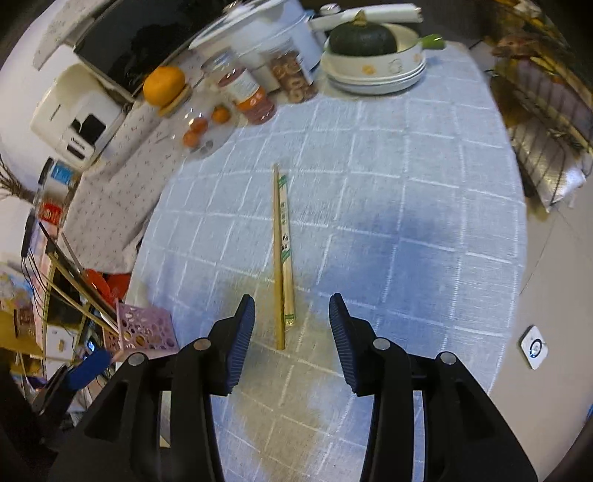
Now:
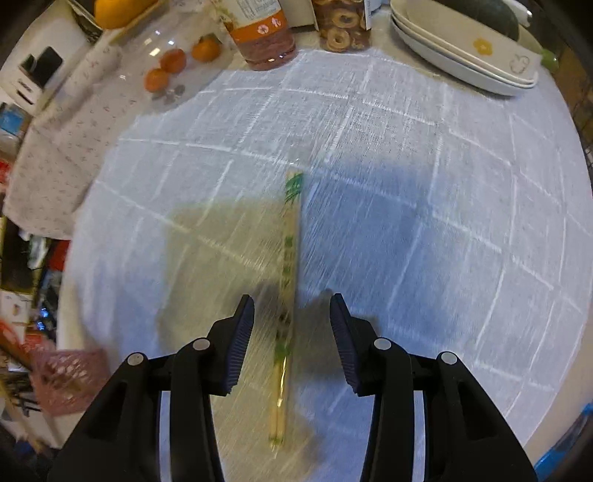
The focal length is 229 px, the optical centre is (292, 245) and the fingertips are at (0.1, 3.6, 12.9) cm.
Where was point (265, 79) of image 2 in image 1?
[261, 130]
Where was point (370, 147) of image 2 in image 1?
[317, 151]
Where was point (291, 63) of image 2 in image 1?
[274, 117]
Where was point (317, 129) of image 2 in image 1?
[291, 151]
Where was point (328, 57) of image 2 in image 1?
[293, 108]
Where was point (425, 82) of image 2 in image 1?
[347, 105]
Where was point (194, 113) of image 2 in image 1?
[223, 156]
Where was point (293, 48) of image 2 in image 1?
[273, 107]
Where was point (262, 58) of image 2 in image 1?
[257, 117]
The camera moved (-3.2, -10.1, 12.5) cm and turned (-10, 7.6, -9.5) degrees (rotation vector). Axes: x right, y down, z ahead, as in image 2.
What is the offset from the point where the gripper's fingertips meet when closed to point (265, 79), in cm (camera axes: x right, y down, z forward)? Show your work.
Same point in image 1: (261, 130)
Lens distortion: too large to triangulate
Depth: about 17.7 cm
Right of the camera: about -2.6 cm
Down from the camera: about -16.1 cm
From the fingertips = (right, down, depth) - fingertips = (-2.6, -16.1, 17.7) - (0.1, 3.6, 12.9) = (-2.7, -19.7, 4.8) cm
If I closed now, would that point be between the fingertips? no
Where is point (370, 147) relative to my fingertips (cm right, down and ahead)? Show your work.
Same point in image 1: (317, 151)
Lens distortion: noticeable, but triangulation still works here
Corrected for the turn = (317, 151) rotated by (10, -7.6, 9.5) degrees = (307, 105)
Shift in x = 307 - 370 = -63 px
Pixels from centre = 307 - 292 = 15 px
Depth = (focal length * move right - pixels from centre * move ahead) / shift = (229 * (-3.2) - 15 * 12.5) / (-63) = (-732.8 - 187.5) / (-63) = -920.3 / (-63) = 14.6 cm
Right of the camera: about 5.5 cm
Down from the camera: about -7.0 cm
From the fingertips = (right, down, depth) - fingertips = (5.5, -7.0, 14.6) - (0.1, 3.6, 12.9) = (5.4, -10.6, 1.7) cm
If I closed now, would that point be between the fingertips? no
